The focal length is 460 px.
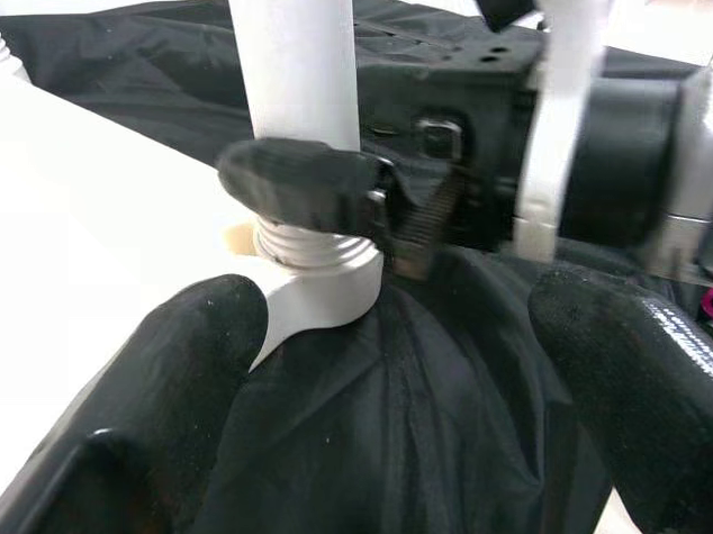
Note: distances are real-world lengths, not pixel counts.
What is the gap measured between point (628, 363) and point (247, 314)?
67 mm

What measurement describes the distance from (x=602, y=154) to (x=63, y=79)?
16.97 inches

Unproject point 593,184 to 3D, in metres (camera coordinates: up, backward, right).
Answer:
(0.020, -0.109, 0.057)

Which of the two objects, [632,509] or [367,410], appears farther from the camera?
[367,410]

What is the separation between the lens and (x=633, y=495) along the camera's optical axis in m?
0.068

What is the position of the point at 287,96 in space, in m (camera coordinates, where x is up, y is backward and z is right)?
(0.050, -0.134, -0.020)

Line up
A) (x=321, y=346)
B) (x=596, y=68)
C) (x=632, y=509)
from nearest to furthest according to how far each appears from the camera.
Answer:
(x=632, y=509)
(x=596, y=68)
(x=321, y=346)

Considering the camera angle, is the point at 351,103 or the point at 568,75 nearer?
the point at 568,75

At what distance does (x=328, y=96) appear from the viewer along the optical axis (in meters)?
0.136

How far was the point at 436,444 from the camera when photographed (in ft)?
0.545

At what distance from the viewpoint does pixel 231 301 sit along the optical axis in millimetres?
86

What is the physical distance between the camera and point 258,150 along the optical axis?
0.130 m

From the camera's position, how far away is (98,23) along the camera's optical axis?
403mm

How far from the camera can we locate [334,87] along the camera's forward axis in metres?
0.135

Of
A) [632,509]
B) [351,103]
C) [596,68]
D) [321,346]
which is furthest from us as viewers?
[321,346]

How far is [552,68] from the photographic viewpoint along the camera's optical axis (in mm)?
98

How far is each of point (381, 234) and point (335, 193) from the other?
0.052ft

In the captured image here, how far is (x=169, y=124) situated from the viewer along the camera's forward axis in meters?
0.344

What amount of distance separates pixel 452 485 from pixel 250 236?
123mm

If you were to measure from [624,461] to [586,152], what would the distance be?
69mm

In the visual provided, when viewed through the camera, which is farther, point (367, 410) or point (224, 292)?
point (367, 410)

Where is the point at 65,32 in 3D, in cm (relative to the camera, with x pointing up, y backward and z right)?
(20.2, -39.1, -25.0)

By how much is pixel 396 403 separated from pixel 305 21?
13.4cm
